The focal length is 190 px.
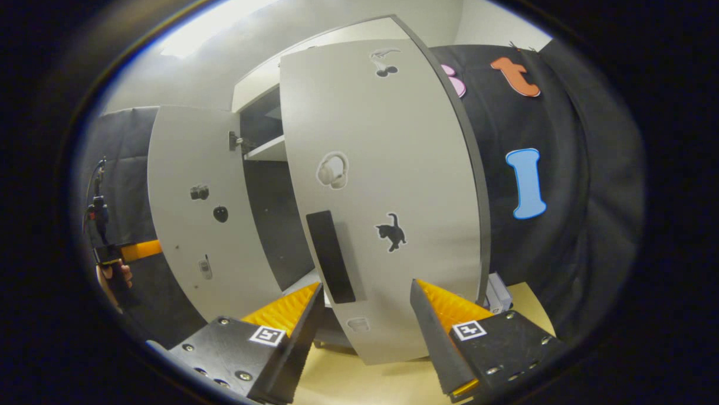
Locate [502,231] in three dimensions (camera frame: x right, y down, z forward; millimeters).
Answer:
(560, 124, 587)

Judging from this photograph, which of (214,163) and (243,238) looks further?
(243,238)

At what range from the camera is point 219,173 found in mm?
364

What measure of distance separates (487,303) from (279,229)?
2.112 ft

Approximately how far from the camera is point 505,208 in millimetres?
576

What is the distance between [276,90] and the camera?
1.238ft

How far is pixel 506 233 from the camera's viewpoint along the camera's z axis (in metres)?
0.577

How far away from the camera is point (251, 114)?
460mm

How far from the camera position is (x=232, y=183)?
0.401 meters

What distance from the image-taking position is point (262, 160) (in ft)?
1.728

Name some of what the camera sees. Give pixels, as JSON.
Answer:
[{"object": "dark bar handle", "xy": [330, 255]}]

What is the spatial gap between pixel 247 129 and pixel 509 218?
3.179 feet

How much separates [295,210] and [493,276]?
28.12 inches

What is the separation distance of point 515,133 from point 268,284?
1021mm

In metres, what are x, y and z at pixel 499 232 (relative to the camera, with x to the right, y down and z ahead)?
(0.551, 0.133, 0.595)

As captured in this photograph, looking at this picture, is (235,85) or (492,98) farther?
(492,98)

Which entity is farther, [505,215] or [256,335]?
[505,215]

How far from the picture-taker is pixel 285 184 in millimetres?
617
